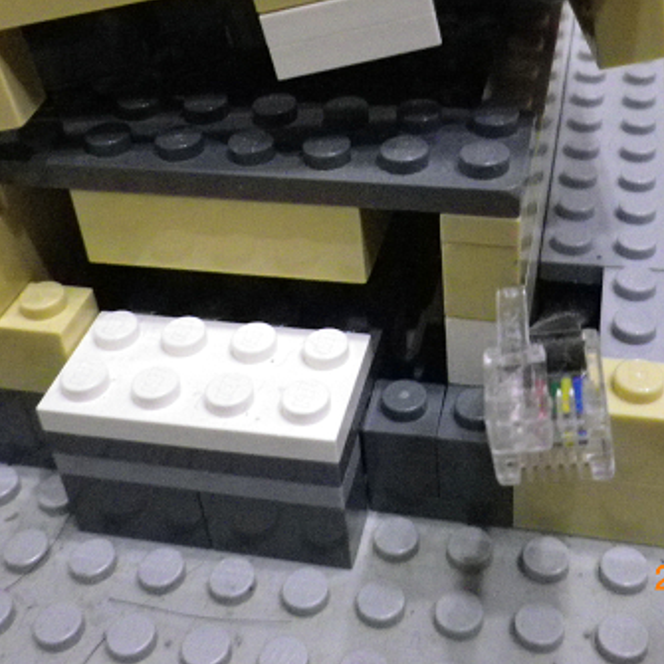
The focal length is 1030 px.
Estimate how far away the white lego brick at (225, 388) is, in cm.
11.0
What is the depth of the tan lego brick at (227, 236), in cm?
11.5
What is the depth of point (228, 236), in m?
0.110
